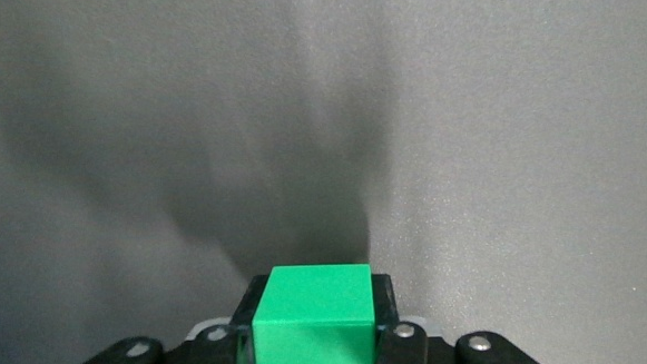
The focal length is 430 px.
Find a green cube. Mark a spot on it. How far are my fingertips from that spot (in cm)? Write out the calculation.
Where the fingertips would meet: at (322, 318), depth ≈ 16.4 cm
Green cube: at (313, 323), depth ≈ 12.0 cm
Ahead = object depth − fingertip depth = 12.0 − 16.4 = -4.4 cm
Right of the fingertips ≈ 0.0 cm
Down from the fingertips ≈ -1.5 cm
Straight-line distance = √(ahead² + right² + down²) = √((-4.4)² + 0.0² + (-1.5)²) = 4.6 cm
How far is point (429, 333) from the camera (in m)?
0.127
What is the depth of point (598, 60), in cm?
15.8
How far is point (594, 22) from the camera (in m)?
0.155
